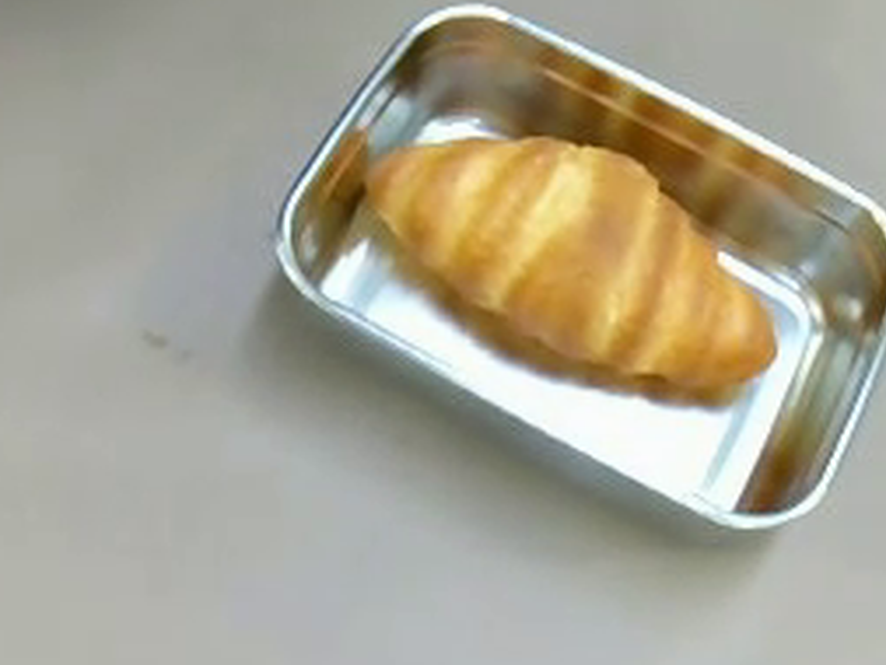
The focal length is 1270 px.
(1) Would panning the wrist camera slightly left bring the metal tray seen at (751, 463) nearer the image centre?
Solution: no
(2) To get the metal tray seen at (751, 463) centred in the shot as soon as possible, should the camera turn right or left?
Solution: right
